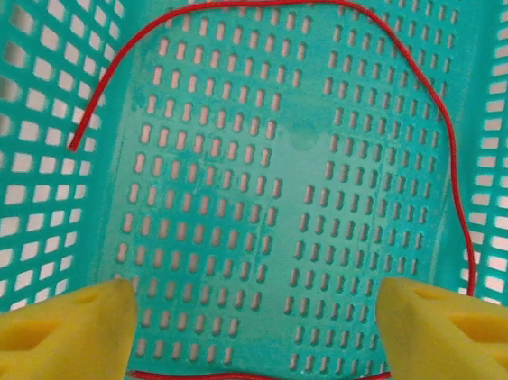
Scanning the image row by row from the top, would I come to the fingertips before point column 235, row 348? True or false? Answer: True.
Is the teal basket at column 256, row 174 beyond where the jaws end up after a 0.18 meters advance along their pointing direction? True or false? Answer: false
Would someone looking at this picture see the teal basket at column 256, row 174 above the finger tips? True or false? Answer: True.
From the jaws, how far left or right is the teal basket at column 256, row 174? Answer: To line the gripper up with the teal basket at column 256, row 174, it needs to move 0.001 meters to the right.
